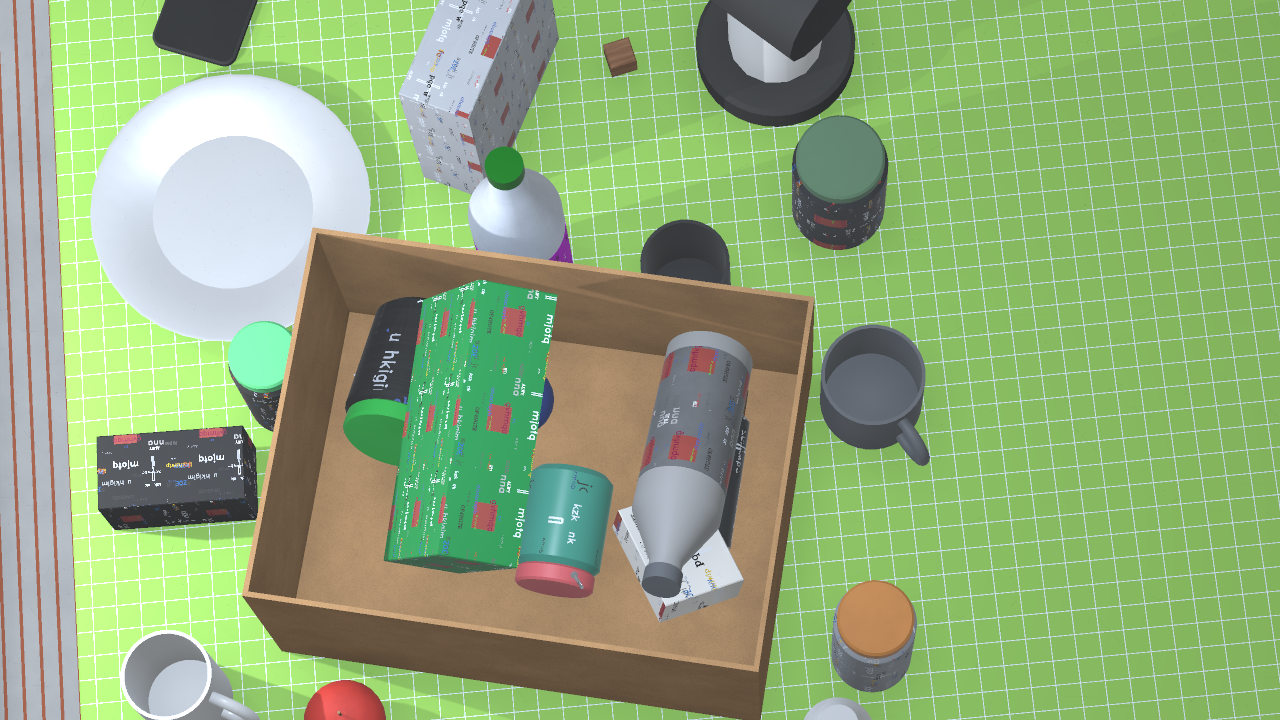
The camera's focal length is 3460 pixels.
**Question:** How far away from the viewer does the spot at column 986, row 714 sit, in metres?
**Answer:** 2.83m

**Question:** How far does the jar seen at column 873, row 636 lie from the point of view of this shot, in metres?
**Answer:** 2.70m

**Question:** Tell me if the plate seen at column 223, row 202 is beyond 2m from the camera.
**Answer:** yep

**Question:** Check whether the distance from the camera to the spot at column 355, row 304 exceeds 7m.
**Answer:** nope

